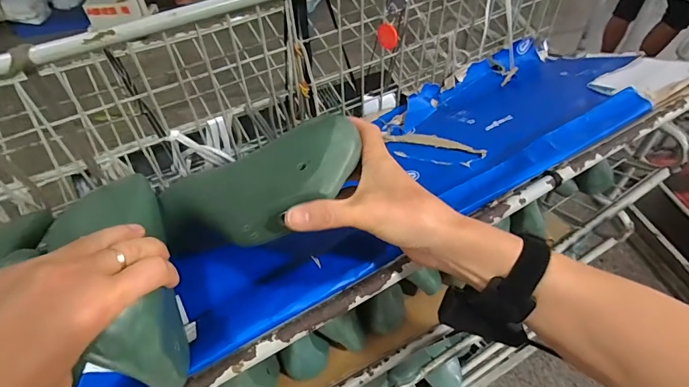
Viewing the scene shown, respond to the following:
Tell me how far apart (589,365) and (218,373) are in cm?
28.0

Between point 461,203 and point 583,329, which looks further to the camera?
point 461,203

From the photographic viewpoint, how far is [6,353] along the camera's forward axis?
0.203 metres

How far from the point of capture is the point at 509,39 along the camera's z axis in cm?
69.5

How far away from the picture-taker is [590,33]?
733 mm

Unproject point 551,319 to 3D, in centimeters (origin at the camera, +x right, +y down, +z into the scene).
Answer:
(15.3, 9.3, 30.3)

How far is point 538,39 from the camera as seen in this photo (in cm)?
76.4

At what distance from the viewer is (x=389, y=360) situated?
53.7 centimetres

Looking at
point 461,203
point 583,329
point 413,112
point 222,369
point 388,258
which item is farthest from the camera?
point 413,112

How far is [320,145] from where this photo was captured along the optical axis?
34.3cm

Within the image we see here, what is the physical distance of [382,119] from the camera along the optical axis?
2.196 feet

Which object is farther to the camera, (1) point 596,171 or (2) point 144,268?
(1) point 596,171

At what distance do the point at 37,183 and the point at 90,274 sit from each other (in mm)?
283

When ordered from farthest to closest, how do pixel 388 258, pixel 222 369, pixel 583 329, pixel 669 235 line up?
pixel 669 235, pixel 388 258, pixel 222 369, pixel 583 329

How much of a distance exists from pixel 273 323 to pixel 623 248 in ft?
5.712

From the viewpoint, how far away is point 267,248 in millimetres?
465

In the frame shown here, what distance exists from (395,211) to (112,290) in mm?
189

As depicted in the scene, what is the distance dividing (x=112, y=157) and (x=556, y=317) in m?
0.487

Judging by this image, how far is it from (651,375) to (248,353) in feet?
0.957

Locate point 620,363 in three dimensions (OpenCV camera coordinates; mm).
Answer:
(192, 118, 286)

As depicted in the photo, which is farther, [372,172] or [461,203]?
[461,203]

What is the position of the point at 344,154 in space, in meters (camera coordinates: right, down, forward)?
(0.000, -0.033, 0.344)

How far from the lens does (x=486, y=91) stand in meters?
0.721
